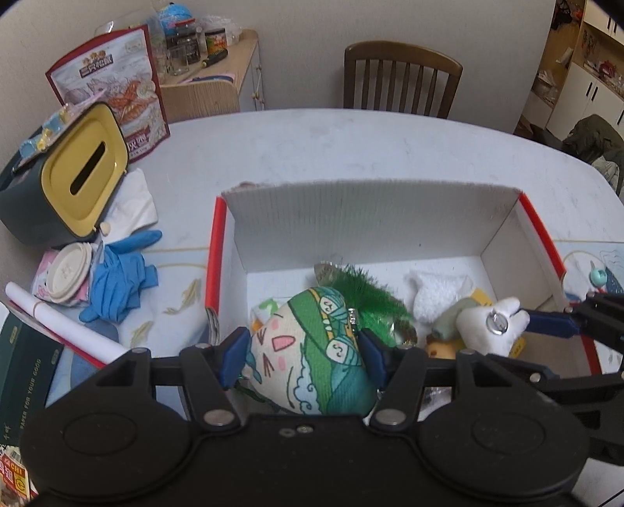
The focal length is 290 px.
direct distance the yellow-faced tissue box at column 78, row 172–the round cat-face plush charm at column 312, row 351 ... 34.7 cm
larger camera distance the snack bag at column 117, row 90 or the chair at column 404, row 51 ... The chair
the surface at column 427, row 235 to the round cat-face plush charm at column 312, row 351 depth separation ... 13.9 cm
range to the yellow-faced tissue box at column 78, row 172 ... 25.9 cm
the surface at column 78, row 114 or the surface at column 307, row 79 farther away ... The surface at column 307, row 79
depth reading for the surface at column 140, row 67 ... 30.2 cm
the surface at column 99, row 313 distance from viewpoint ... 23.6 cm
